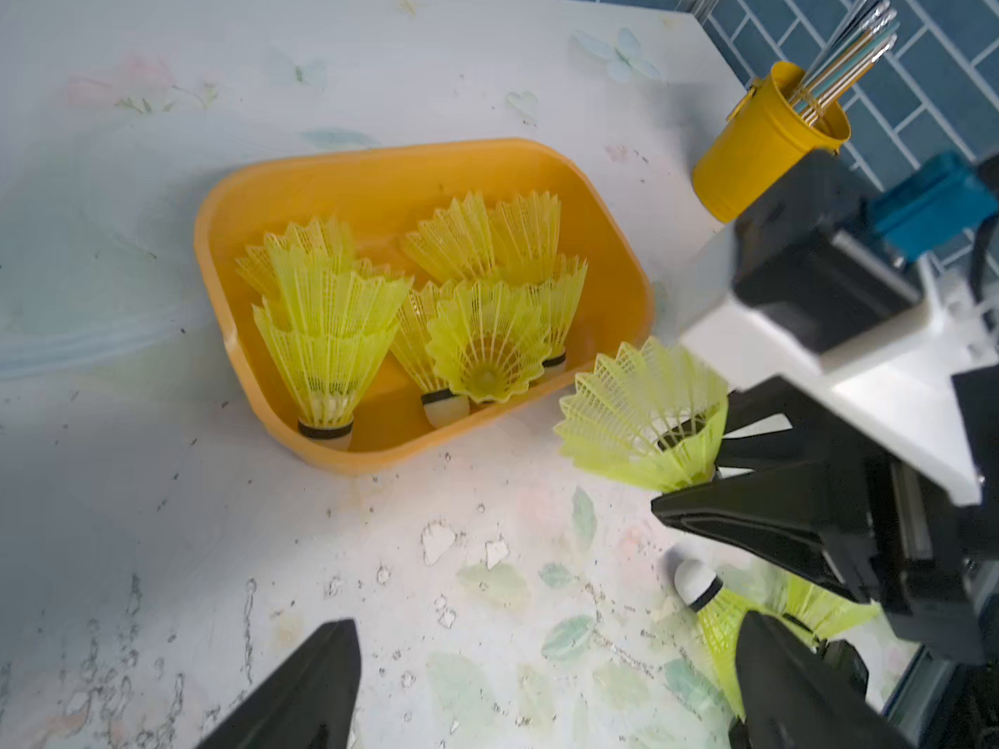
Prompt: How far must the jaws travel forward to reach the level of the neon-yellow shuttlecock at x=646, y=410, in mm?
Response: around 101 mm

Prompt: Does the neon-yellow shuttlecock at x=646, y=410 appear on the left or right relative to the tool tip?
Response: right

